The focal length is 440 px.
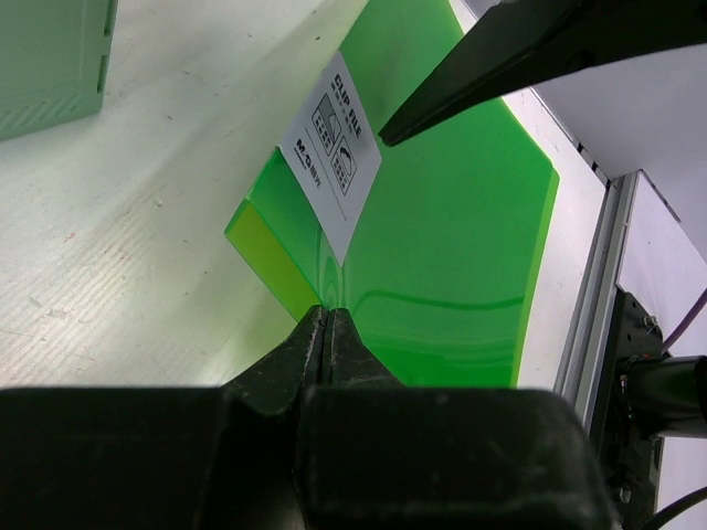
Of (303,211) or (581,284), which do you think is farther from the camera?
(581,284)

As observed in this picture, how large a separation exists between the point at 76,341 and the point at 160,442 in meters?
0.169

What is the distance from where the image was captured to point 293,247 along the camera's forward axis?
129mm

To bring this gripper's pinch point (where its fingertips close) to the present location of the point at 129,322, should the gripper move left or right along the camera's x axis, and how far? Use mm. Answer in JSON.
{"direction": "left", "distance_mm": 87}

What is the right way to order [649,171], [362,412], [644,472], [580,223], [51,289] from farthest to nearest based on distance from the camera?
[649,171], [580,223], [644,472], [51,289], [362,412]

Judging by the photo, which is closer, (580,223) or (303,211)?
(303,211)

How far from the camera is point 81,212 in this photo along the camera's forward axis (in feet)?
0.606

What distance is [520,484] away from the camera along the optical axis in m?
0.030

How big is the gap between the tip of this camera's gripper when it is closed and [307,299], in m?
0.013

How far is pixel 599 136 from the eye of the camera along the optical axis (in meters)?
0.502

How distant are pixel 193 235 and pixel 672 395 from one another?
14.32 inches

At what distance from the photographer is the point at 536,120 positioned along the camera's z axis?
422 millimetres

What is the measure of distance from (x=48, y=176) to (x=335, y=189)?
0.125 m

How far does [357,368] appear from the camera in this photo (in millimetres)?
92

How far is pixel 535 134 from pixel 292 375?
1.340ft

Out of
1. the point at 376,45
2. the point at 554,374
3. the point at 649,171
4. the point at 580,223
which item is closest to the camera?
the point at 376,45

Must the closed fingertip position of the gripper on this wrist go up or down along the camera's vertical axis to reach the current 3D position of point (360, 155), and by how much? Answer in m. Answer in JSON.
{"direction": "up", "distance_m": 0.064}

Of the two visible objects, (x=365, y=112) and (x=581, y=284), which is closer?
(x=365, y=112)

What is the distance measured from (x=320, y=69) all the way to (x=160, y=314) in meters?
0.189

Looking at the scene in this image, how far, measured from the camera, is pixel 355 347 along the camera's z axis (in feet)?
0.347

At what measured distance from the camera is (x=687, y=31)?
0.113 meters

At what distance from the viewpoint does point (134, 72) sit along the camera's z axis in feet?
0.702

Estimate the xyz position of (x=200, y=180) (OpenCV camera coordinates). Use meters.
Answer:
(-0.073, -0.045, 0.218)

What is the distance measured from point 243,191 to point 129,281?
2.91 inches

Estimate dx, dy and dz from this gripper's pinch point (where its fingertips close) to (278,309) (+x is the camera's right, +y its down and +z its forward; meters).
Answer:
(-0.029, 0.004, 0.074)

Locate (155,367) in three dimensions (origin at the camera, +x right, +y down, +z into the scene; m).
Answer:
(-0.081, 0.042, 0.185)

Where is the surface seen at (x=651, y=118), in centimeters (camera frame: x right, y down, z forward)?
(33.5, -16.5, 46.9)
